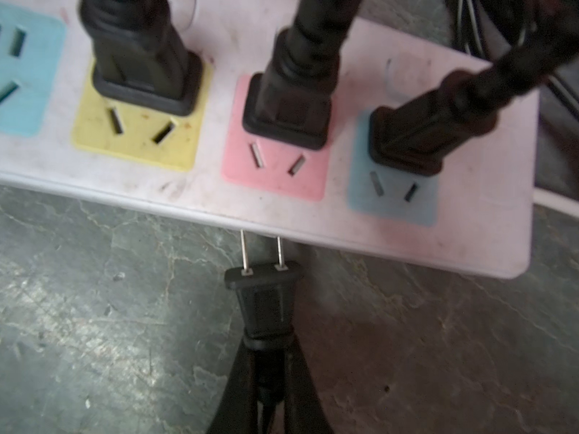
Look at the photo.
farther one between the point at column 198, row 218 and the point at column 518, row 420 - the point at column 518, row 420
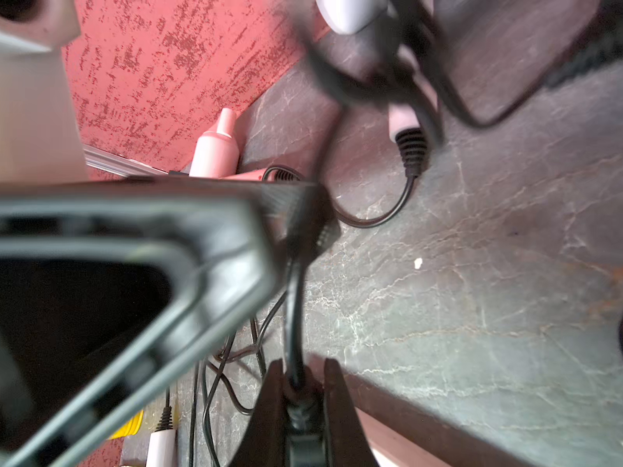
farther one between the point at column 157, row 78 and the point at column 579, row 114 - the point at column 157, row 78
